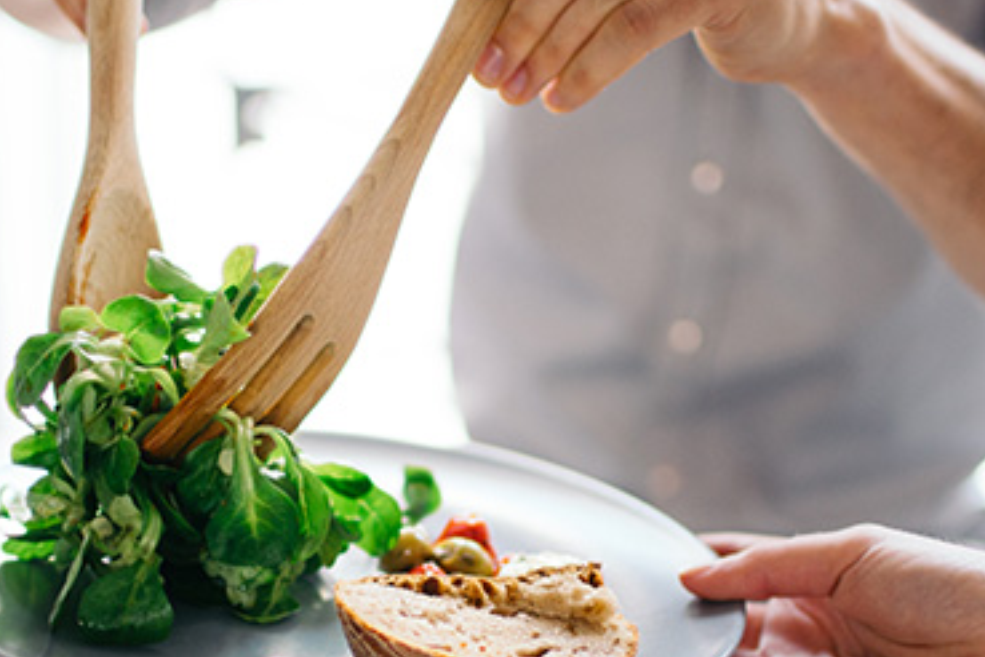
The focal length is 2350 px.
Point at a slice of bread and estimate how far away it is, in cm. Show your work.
Location: (492, 634)
Edges: (343, 626), (633, 644)
Size in the image = sqrt((633 - 343)^2 + (644 - 626)^2) = 291 px
Real size ≈ 10.4 cm
Distance = focal length * real size / size in the image = 2350 * 10.4 / 291 = 84.0 cm
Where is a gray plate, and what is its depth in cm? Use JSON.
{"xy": [316, 636], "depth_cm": 84.9}
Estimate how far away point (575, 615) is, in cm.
86.4
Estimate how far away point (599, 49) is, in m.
0.915
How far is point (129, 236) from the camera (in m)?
0.944
